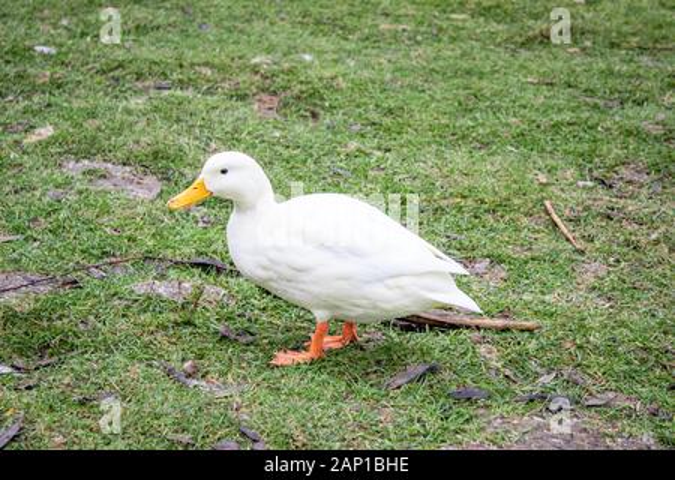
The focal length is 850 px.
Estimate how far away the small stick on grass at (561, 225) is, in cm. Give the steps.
Endpoints: (543, 201), (580, 251)
Physical span ≈ 34.5 cm
Apparent span = √((580 − 543)² + (251 − 201)²) = 62 px
Depth = focal length × physical span / apparent span = 850 × 34.5 / 62 = 473.0 cm
